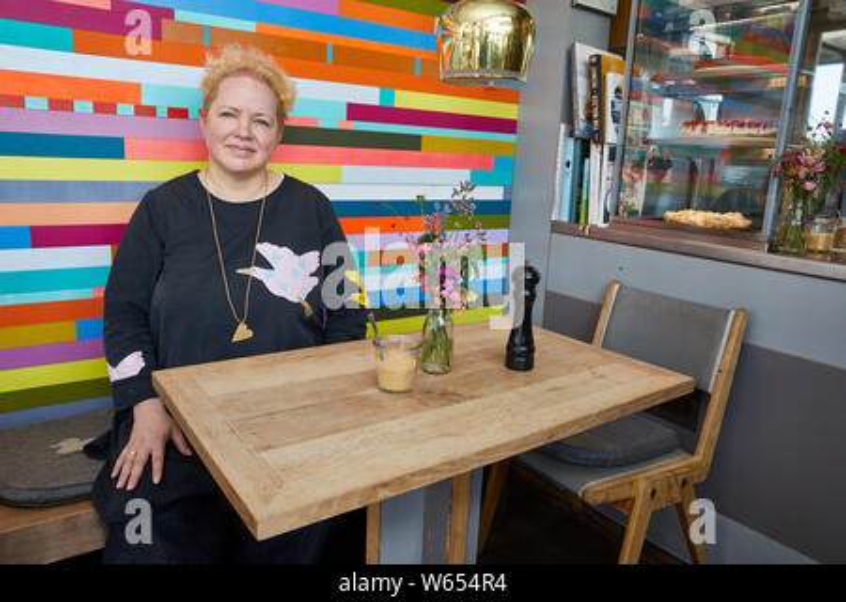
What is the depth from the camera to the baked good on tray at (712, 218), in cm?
208.8
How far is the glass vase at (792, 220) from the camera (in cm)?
179.3
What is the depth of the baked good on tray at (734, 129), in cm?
216.4
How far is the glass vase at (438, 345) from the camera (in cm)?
136.7
